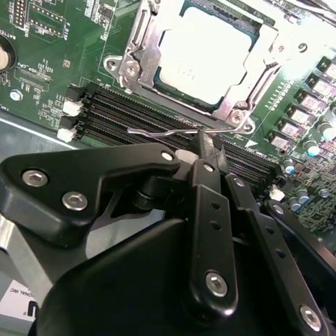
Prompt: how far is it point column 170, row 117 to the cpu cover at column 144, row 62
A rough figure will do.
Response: 4 centimeters

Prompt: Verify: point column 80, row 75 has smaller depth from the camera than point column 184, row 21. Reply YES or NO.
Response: NO

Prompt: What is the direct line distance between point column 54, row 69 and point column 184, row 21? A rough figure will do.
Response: 9 centimeters

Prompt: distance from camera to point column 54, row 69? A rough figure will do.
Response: 17 centimeters

